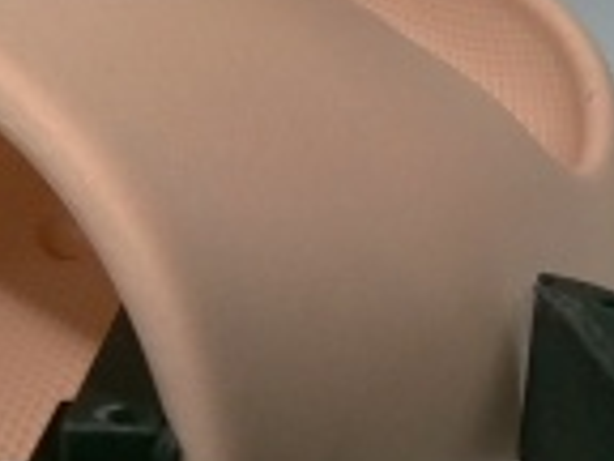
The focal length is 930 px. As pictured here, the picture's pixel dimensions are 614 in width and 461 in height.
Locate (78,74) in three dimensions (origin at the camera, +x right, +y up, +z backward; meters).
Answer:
(-0.016, 0.011, -0.067)

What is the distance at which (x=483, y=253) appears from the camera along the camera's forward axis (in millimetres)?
89

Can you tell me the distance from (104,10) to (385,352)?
41 mm

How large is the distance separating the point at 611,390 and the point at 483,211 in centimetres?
2.4

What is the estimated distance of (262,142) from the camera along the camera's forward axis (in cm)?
7.3

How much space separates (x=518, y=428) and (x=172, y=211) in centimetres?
4.7

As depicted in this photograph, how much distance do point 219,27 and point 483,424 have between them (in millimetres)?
43

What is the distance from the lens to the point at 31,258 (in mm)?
144

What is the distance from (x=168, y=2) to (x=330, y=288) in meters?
0.030

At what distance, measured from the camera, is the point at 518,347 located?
3.62 inches

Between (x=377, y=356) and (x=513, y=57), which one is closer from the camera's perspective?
(x=377, y=356)

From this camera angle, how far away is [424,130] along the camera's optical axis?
90 mm

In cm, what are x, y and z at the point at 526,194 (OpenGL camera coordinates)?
(2.4, 0.4, -10.1)

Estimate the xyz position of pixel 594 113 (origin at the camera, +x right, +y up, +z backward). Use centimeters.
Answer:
(4.2, 1.7, -13.8)

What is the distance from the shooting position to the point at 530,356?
0.090m

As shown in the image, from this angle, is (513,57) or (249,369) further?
(513,57)

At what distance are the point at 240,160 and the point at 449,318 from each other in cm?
2.5

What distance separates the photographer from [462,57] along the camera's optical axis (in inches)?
6.57

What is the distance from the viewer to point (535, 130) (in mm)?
148

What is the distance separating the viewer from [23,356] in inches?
5.47
